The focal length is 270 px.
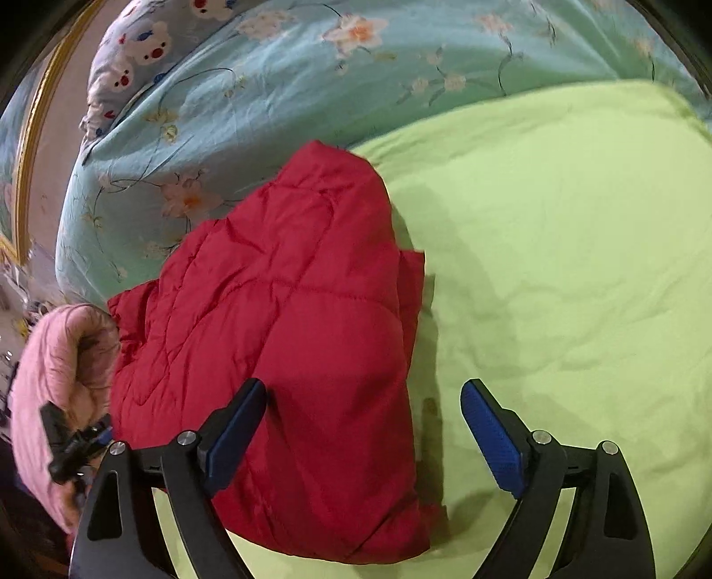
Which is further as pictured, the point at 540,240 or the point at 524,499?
the point at 540,240

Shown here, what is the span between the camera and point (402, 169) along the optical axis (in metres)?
0.266

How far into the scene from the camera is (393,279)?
0.149m

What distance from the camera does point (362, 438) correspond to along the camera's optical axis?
0.105 metres

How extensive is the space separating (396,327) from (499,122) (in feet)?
0.855

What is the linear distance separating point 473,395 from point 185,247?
0.294 m

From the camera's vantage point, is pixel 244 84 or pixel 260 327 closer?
pixel 260 327

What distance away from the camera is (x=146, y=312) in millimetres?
272

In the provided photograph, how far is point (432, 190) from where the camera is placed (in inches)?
9.19

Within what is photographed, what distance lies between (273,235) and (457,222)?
0.457 ft

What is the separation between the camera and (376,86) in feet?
0.783

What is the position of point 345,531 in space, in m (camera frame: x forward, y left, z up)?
(0.089, 0.007, -0.099)

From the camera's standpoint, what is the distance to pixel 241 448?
82 mm

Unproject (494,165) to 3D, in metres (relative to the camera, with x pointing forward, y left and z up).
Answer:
(0.208, -0.123, 0.128)

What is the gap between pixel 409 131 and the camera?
0.262 metres

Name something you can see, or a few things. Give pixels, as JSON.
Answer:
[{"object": "pink padded garment", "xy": [58, 382]}]

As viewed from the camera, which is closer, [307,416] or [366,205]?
[307,416]

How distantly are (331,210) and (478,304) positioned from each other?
110mm
